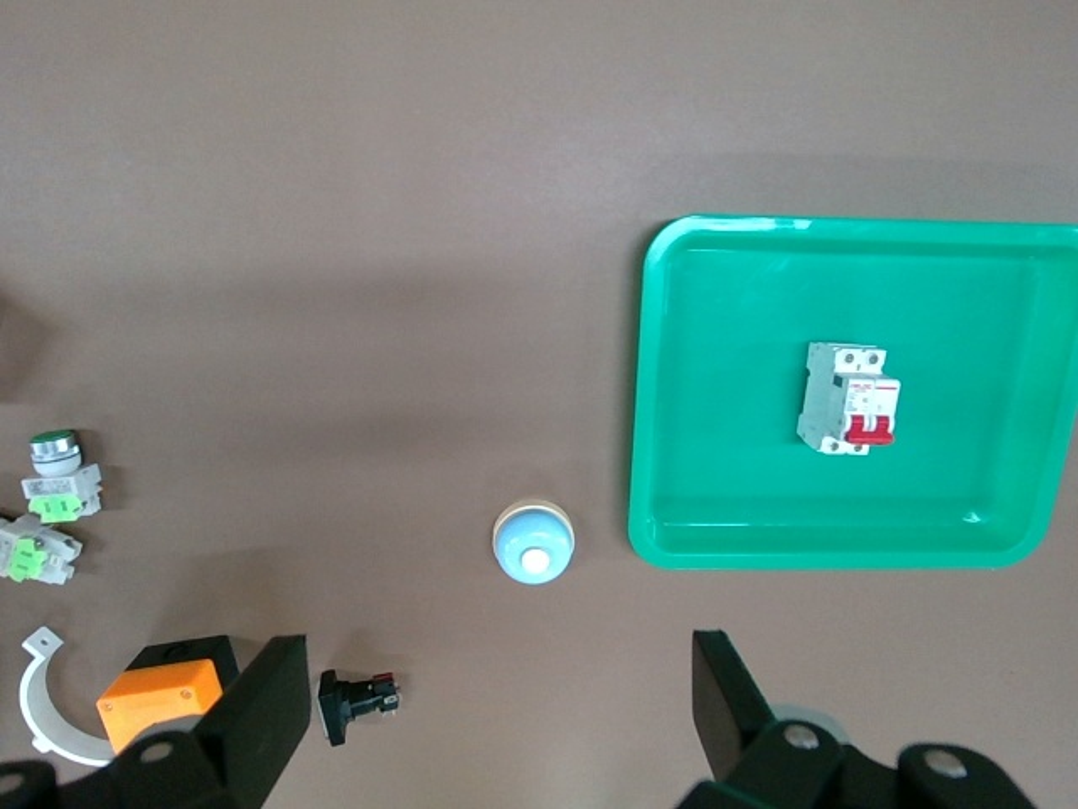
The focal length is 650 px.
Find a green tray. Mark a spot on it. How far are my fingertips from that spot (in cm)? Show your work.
Where the fingertips would meet: at (500, 644), depth: about 16.4 cm
Green tray: at (967, 302), depth: about 48.6 cm
Ahead = object depth - fingertip depth = 48.6 - 16.4 = 32.2 cm
Right of the fingertips: about 33.0 cm
Down from the fingertips: about -13.8 cm
Distance = sqrt(ahead^2 + right^2 + down^2) = sqrt(32.2^2 + 33.0^2 + (-13.8)^2) = 48.1 cm
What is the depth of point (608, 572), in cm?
53.4
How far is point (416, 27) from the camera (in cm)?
42.2
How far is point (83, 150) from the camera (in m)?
0.43
